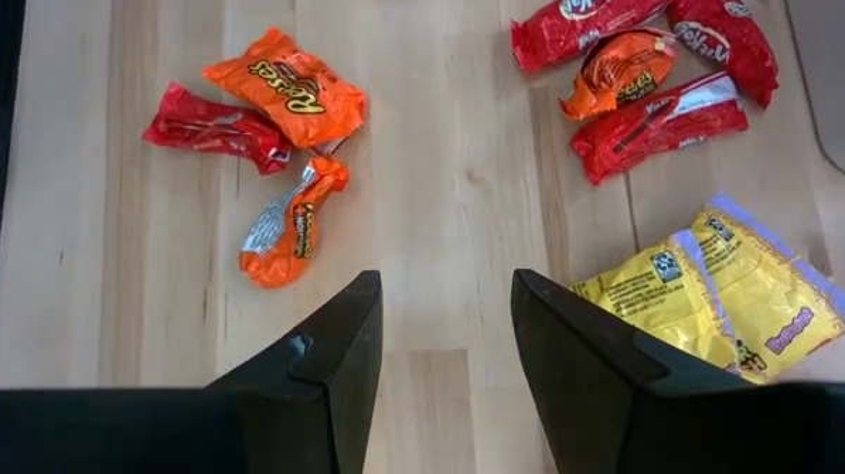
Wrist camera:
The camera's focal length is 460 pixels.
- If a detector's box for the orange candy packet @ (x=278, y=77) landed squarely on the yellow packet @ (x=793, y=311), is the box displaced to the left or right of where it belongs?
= right
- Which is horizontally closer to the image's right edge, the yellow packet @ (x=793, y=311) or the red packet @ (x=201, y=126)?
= the yellow packet
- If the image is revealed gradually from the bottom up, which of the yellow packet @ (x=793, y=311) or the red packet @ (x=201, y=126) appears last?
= the red packet
